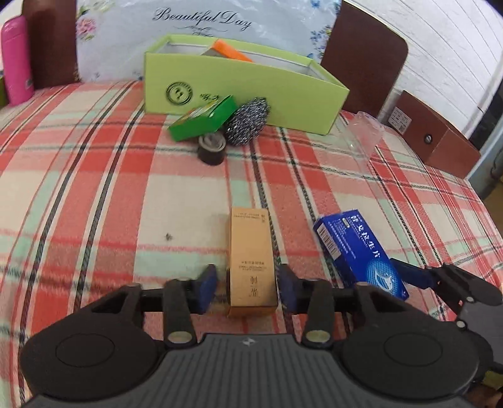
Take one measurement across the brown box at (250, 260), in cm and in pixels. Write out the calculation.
Physical size ≈ 2.9 cm
Endpoints: (228, 262), (272, 259)
Size in the image = √((272 − 228)² + (262 − 259)²) = 44 px
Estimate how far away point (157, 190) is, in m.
0.204
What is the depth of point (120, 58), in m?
0.315
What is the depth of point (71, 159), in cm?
19.7
